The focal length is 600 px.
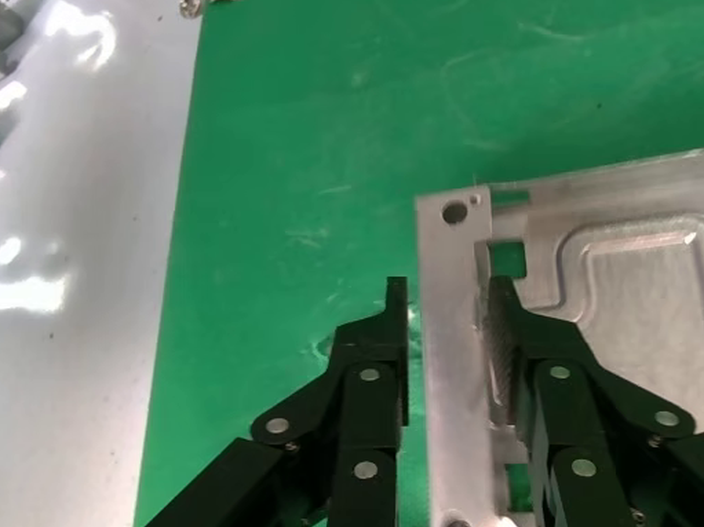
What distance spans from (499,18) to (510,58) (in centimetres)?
2.1

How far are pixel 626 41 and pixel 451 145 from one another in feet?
0.25

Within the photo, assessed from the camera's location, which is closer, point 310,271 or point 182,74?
point 310,271

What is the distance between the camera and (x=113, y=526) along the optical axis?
378 mm

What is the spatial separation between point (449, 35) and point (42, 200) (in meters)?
0.38

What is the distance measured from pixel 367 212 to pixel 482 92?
2.62 inches

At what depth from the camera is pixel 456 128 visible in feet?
0.78

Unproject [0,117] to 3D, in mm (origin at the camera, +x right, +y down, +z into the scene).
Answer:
(-302, -126, 551)

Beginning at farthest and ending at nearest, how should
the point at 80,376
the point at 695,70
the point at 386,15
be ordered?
the point at 80,376 → the point at 386,15 → the point at 695,70

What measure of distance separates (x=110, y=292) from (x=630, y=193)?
356mm

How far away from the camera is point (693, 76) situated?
20.5 centimetres

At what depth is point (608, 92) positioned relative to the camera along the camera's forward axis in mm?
216

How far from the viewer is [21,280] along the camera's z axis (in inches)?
18.89

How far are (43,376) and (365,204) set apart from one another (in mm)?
317

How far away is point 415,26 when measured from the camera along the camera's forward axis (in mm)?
261

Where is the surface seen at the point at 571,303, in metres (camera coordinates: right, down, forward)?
(0.072, 0.013, 0.191)

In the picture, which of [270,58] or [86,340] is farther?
[86,340]

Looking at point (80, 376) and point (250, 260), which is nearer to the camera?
point (250, 260)

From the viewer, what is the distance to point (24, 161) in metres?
0.52

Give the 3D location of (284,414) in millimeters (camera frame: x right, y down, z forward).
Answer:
(-12, 28, 112)

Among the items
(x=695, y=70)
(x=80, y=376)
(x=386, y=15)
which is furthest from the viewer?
(x=80, y=376)

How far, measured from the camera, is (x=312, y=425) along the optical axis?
10.9 centimetres

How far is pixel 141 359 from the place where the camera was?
40.5 cm
